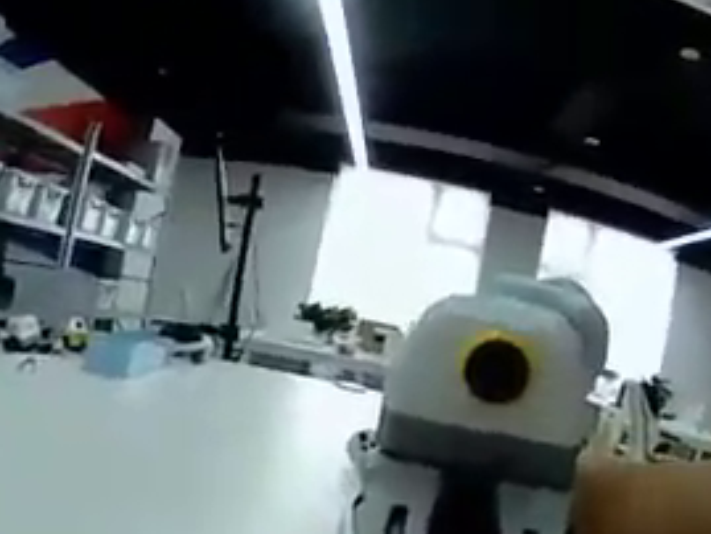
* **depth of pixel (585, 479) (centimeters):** 26
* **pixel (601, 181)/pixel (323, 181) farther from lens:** pixel (323, 181)
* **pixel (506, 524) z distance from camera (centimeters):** 17
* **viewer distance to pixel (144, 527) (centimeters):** 44
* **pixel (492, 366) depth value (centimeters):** 19
